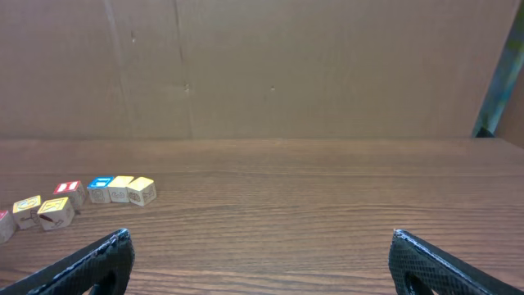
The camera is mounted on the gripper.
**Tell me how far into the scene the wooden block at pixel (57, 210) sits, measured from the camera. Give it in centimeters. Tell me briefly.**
It's 35.5 centimetres away.

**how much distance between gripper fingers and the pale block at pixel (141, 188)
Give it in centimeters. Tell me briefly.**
I estimate 35.4 centimetres.

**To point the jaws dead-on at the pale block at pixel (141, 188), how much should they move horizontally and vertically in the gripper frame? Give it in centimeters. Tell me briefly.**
You'd move 18.0 centimetres left and 15.2 centimetres down.

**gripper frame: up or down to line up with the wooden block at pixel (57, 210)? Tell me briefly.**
Move down.

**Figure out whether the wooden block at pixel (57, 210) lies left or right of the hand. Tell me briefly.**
Left, judging by the image.

